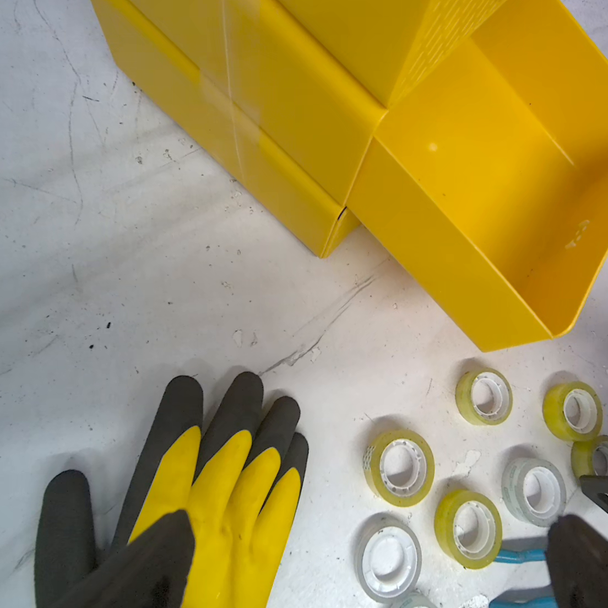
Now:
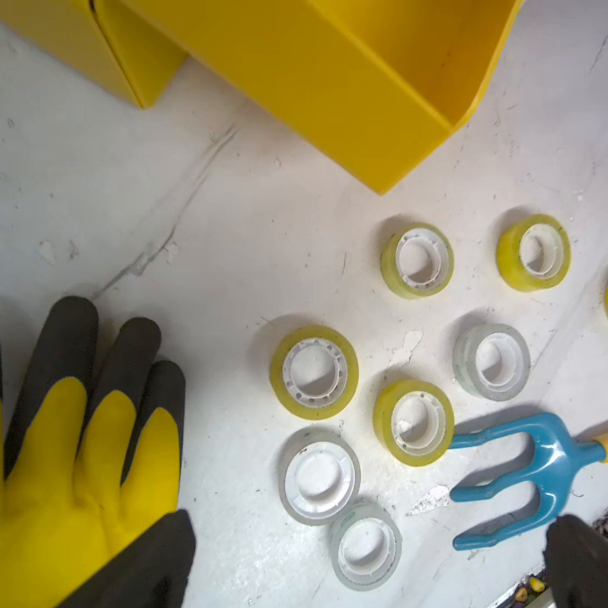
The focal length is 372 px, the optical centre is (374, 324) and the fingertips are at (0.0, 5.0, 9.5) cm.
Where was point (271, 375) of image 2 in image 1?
[370, 462]
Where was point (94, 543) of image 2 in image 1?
[222, 566]
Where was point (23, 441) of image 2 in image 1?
[202, 471]
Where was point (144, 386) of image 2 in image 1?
[287, 449]
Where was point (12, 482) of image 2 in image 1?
[189, 500]
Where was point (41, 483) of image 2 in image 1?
[207, 506]
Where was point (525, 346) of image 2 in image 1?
[563, 483]
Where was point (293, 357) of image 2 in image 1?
[387, 451]
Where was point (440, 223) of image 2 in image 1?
[502, 371]
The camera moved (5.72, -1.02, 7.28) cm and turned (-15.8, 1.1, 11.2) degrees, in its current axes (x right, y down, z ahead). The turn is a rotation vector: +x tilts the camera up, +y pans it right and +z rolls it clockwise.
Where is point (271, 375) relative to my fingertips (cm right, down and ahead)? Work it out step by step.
In image 1: (370, 462)
Lens distortion: small
Corrected for the turn = (370, 462) rotated by (15.8, -1.1, -11.2) degrees = (379, 353)
Parallax in x = 379 - 271 = 108 px
Pixels from centre = 379 - 374 = 5 px
Depth = (focal length * move right - pixels from centre * move ahead) / parallax = (372 * 5.72 - 5 * 7.28) / 108 = (2127.84 - 36.4) / 108 = 2091.44 / 108 = 19.4 cm
Right of the camera ≈ -5.4 cm
Down from the camera ≈ 2.5 cm
From the fingertips = (right, down, depth) - fingertips = (-5.4, 2.5, 19.4) - (0.0, 5.0, 9.5) = (-5.4, -2.5, 9.9) cm
If I closed now, would that point be between the fingertips? no
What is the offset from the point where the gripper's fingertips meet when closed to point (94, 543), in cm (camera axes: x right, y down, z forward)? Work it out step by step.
In image 1: (222, 566)
Lens distortion: small
Corrected for the turn = (222, 566) rotated by (15.8, -1.1, -11.2) degrees = (269, 462)
Parallax in x = 269 - 94 = 175 px
Pixels from centre = 269 - 374 = -105 px
Depth = (focal length * move right - pixels from centre * move ahead) / parallax = (372 * 5.72 - (-105) * 7.28) / 175 = (2127.84 - (-764.4)) / 175 = 2892.24 / 175 = 16.5 cm
Right of the camera ≈ -12.5 cm
Down from the camera ≈ 9.1 cm
From the fingertips = (right, down, depth) - fingertips = (-12.5, 9.1, 16.5) - (0.0, 5.0, 9.5) = (-12.5, 4.1, 7.0) cm
If I closed now, would that point be between the fingertips? no
